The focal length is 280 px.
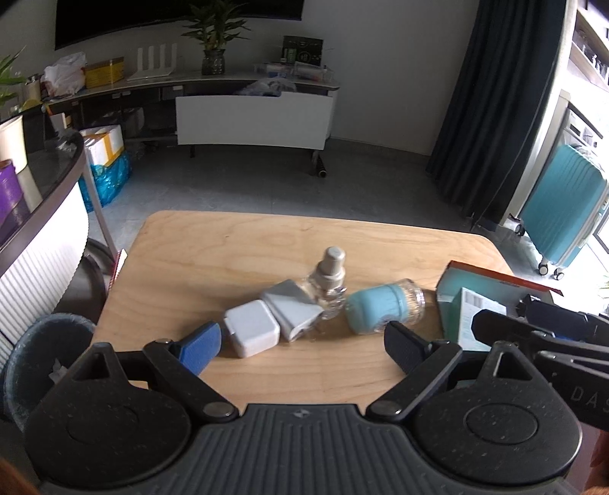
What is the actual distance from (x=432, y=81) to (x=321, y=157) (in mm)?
773

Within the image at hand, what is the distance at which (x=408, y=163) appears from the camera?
1.59 m

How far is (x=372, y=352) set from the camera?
0.861ft

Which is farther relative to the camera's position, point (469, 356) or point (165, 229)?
point (165, 229)

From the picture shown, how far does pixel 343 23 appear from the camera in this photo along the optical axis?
1003 millimetres

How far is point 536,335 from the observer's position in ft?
0.30

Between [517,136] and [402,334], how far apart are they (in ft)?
4.03

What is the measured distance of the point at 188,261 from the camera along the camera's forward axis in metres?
0.32

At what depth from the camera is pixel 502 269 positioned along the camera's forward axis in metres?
0.39

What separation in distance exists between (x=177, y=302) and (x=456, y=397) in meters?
0.27

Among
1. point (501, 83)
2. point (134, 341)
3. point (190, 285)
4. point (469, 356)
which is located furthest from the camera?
point (501, 83)

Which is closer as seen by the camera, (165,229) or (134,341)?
(134,341)

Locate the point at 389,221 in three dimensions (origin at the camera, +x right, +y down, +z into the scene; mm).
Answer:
(349, -165, 1115)

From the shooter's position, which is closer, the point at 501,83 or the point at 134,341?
the point at 134,341

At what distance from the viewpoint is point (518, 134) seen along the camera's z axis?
83.3cm

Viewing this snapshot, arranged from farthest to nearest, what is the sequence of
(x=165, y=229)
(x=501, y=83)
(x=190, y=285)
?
(x=501, y=83) > (x=165, y=229) > (x=190, y=285)

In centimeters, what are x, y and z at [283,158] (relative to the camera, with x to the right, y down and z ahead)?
(-10.0, -51.6, 136.5)

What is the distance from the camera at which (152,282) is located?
28.5 cm

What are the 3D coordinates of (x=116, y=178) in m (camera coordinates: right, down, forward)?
(-0.788, -0.350, 0.975)

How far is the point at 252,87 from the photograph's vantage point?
919 millimetres

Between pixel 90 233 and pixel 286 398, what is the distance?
1026mm

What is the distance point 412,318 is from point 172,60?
1.49 metres

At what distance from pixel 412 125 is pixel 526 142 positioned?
0.70m
